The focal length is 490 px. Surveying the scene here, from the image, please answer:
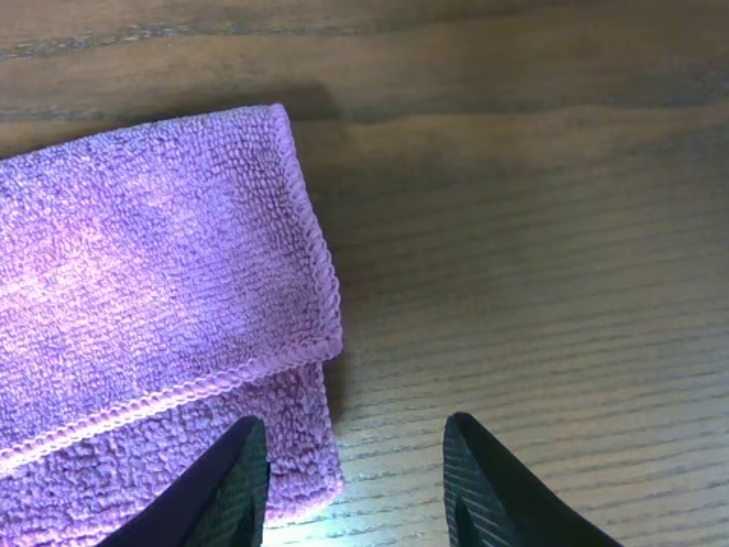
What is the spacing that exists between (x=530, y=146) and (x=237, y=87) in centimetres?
8.7

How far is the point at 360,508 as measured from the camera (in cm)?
14.4

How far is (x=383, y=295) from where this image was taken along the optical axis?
0.144 metres

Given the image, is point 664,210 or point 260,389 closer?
point 260,389

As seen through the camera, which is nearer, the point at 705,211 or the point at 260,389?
the point at 260,389

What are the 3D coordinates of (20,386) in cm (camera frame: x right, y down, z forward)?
(-8.6, 2.8, 12.0)

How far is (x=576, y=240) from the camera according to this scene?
14.8 centimetres

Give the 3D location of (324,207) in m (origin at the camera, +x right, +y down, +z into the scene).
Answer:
(-0.012, -0.019, 0.142)

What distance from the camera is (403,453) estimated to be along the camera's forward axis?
14.5 cm

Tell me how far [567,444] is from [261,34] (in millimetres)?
150

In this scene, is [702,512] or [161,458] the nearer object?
[161,458]

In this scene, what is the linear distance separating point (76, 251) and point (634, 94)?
16.4cm

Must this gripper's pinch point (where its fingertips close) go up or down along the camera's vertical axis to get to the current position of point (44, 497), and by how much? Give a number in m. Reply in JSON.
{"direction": "down", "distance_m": 0.021}

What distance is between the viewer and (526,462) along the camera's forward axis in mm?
148

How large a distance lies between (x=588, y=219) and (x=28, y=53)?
16.8cm

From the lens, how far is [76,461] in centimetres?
11.9

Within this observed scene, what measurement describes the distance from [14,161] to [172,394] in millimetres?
73

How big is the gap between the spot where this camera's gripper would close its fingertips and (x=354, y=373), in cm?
4.9

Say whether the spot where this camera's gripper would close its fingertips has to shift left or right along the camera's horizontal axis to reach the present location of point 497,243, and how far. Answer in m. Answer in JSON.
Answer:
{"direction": "right", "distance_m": 0.042}

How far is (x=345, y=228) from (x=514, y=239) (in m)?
0.050

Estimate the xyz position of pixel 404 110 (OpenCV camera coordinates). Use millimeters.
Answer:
(12, -48, 143)

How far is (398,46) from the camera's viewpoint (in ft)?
0.469

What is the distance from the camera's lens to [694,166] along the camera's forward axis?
151 mm

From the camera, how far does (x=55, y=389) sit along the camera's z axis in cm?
12.0

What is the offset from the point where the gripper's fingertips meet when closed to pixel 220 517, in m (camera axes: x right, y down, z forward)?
(-0.018, 0.001, -0.024)
